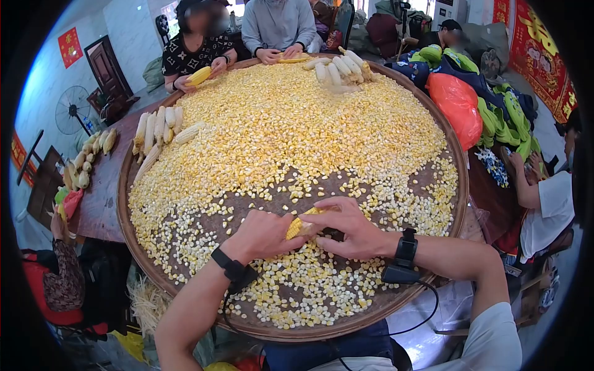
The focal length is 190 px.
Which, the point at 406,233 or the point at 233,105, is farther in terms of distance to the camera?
the point at 233,105

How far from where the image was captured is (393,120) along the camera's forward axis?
51.6cm

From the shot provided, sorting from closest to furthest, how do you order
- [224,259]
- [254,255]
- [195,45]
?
[224,259] < [254,255] < [195,45]

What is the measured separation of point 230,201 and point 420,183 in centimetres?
50.0

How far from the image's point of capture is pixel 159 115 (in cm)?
59.0

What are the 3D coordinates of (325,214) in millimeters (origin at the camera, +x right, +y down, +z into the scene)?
(47, 57, 320)

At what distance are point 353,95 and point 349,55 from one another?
25.5 centimetres

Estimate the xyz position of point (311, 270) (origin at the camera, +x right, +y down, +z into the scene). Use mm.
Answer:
(27, 182, 358)

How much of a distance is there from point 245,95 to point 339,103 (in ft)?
1.111

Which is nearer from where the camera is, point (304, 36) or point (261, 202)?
point (261, 202)

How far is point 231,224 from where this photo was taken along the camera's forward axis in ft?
1.359

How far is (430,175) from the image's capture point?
44.4 cm

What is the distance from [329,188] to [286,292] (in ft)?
0.846

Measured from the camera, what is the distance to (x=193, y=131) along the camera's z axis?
21.94 inches

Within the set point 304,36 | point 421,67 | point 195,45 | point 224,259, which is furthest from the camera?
point 304,36

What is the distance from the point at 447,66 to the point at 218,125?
34.85 inches

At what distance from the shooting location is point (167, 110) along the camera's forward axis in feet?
2.027

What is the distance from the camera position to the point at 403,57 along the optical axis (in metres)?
0.773

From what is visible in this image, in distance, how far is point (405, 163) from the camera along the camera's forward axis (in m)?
0.472

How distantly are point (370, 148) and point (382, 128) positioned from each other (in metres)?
0.082

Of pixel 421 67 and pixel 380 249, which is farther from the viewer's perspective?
pixel 421 67

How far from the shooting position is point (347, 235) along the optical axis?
31.4 cm

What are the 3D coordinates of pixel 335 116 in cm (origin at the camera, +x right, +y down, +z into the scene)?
(11.0, -19.5, 53.8)
